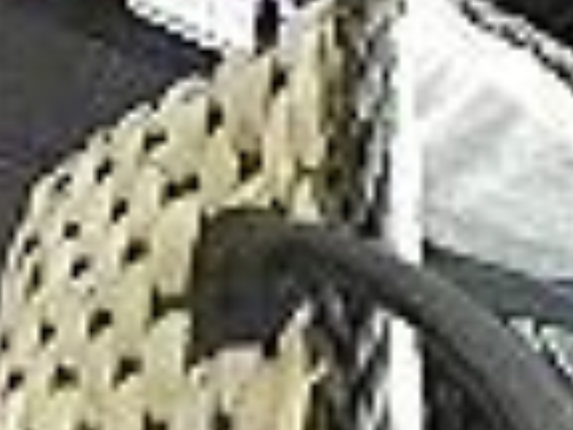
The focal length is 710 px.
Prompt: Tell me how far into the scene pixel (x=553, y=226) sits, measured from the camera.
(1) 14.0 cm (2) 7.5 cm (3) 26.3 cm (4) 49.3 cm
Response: (3) 26.3 cm

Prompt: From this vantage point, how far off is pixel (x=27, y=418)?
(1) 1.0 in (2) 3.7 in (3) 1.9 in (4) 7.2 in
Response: (4) 7.2 in

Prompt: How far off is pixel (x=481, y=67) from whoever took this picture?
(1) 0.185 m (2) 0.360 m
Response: (1) 0.185 m

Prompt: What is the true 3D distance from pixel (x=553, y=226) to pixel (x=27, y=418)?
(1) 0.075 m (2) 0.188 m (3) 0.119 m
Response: (2) 0.188 m

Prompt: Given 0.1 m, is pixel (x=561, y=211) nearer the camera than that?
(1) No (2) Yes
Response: (1) No

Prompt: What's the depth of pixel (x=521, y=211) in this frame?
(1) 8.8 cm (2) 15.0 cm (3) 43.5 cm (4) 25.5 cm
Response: (4) 25.5 cm

